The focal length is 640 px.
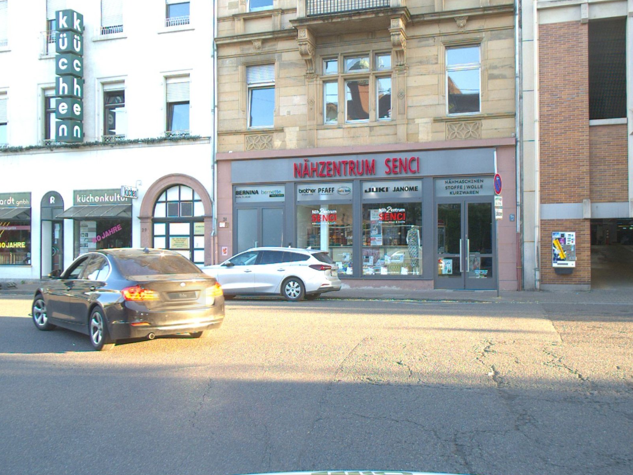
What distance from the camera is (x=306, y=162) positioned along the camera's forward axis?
2234 cm

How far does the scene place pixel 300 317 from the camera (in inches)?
506

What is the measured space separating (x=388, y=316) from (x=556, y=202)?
961 centimetres

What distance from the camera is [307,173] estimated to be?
22.3 metres

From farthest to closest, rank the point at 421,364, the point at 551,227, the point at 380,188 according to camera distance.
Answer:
the point at 380,188 → the point at 551,227 → the point at 421,364

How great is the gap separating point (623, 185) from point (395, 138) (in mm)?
7208

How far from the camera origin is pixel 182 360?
8475 millimetres

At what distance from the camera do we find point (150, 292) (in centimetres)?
870

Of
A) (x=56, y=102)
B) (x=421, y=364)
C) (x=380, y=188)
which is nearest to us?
(x=421, y=364)

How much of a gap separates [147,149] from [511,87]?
13.4 m

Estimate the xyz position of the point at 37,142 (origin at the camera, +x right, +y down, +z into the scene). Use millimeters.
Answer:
(-11289, -3675, 26075)

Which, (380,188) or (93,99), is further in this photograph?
(93,99)

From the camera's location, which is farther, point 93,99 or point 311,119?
point 93,99

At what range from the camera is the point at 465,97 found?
1102 inches

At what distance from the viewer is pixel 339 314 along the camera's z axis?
13.4 meters

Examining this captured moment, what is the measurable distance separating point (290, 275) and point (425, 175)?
6097 millimetres

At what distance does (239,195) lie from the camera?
23318 millimetres

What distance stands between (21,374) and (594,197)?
1714 centimetres

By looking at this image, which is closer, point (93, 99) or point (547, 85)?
point (547, 85)

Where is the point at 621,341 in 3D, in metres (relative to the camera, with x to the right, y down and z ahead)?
(4.50, 1.46, 9.38)

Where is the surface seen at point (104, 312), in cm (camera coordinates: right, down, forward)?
(-300, 101, 911)

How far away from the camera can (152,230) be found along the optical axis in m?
24.5

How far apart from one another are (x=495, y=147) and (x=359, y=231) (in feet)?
17.0
